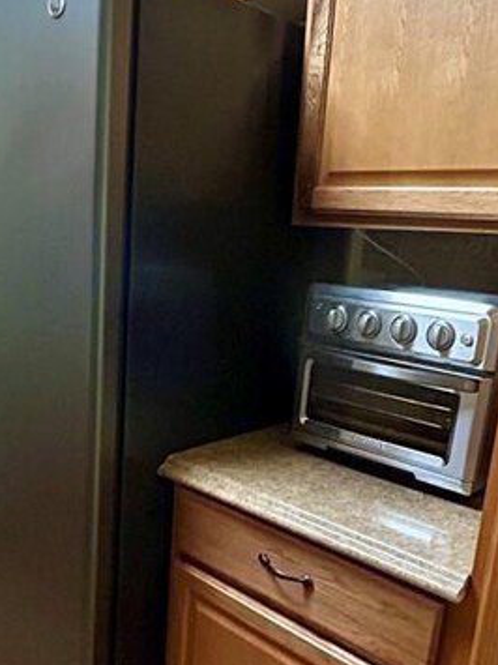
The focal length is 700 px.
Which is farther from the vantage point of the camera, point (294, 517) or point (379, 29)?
point (379, 29)

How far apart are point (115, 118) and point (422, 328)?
624mm

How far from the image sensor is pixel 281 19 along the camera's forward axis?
59.6 inches

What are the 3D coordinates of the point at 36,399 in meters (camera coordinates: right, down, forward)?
(-0.41, 0.13, 1.30)

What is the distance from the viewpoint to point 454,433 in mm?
1240

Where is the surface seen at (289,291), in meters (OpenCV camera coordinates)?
(0.08, -0.08, 1.65)

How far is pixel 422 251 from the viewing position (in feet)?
5.58

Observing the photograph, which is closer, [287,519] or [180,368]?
[287,519]

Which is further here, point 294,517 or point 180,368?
point 180,368

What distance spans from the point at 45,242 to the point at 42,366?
0.75 feet

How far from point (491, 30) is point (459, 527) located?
2.60 ft

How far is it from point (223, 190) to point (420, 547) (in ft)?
2.47

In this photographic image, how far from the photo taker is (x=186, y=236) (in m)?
1.35

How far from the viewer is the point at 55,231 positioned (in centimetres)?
124

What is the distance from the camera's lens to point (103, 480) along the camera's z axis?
49.1 inches

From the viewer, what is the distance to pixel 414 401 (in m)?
1.30

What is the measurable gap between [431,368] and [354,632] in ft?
1.52

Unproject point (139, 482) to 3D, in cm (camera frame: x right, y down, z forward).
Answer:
(-22, 29, 132)

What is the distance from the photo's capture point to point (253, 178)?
58.4 inches

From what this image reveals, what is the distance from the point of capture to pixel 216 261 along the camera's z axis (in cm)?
142

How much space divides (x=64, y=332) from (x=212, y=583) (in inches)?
21.8
